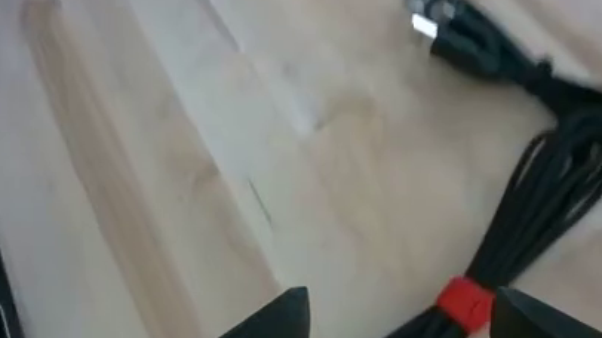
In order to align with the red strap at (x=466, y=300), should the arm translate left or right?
right
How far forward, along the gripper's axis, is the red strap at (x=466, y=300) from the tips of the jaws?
approximately 7.0 cm
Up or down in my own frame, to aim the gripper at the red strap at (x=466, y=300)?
down
